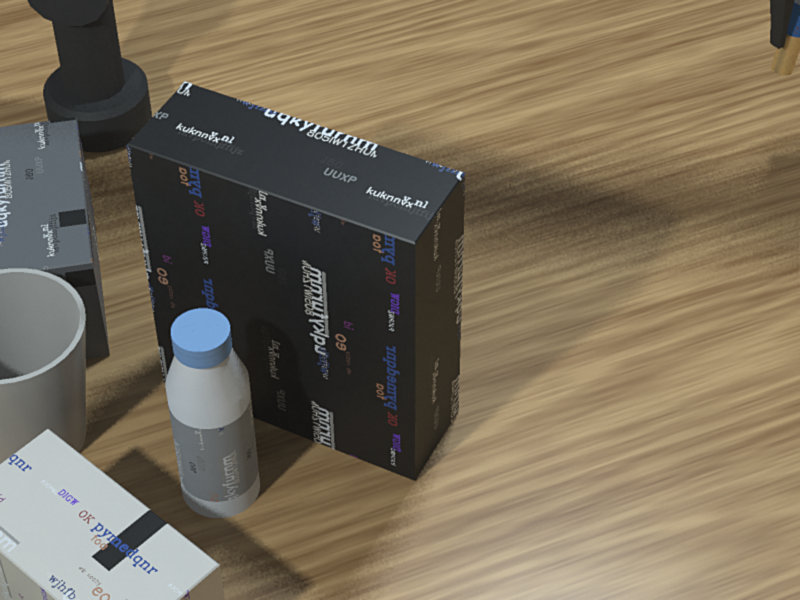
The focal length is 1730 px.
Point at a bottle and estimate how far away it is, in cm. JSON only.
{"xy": [211, 416], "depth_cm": 89.2}
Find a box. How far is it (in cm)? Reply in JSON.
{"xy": [52, 214], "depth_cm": 100.8}
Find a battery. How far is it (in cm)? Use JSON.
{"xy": [790, 47], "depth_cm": 109.3}
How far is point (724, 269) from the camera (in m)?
1.086
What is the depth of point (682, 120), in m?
1.186
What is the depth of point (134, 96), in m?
1.153
